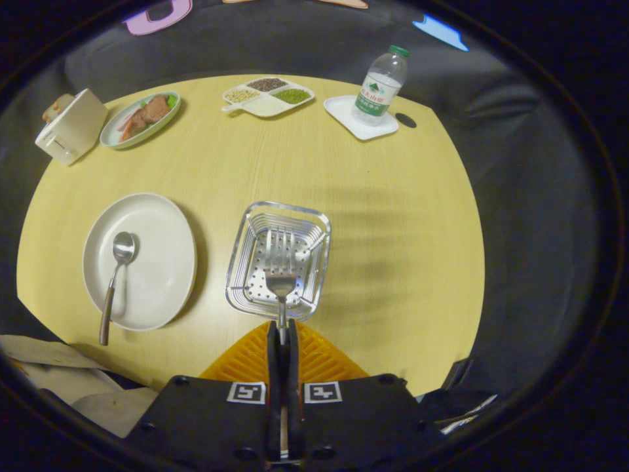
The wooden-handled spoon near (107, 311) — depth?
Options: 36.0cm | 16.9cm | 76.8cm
16.9cm
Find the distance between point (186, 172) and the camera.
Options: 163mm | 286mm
286mm
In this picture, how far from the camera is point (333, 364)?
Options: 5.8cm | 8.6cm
8.6cm
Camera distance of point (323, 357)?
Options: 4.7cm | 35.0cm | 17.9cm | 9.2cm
9.2cm
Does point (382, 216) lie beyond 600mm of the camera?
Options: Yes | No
No
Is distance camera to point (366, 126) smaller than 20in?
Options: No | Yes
Yes
